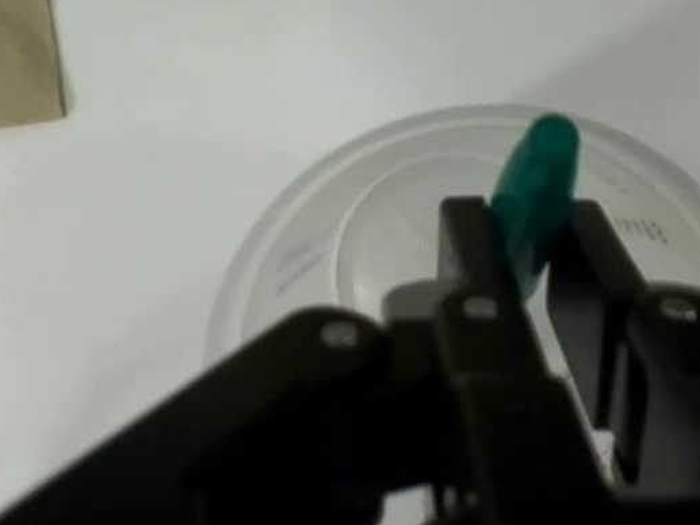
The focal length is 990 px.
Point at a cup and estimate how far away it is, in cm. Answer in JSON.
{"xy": [278, 263], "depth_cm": 26.4}
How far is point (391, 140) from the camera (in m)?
0.257
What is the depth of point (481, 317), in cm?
12.5
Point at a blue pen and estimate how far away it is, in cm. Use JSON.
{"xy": [538, 177], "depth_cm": 16.4}
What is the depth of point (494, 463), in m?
0.091
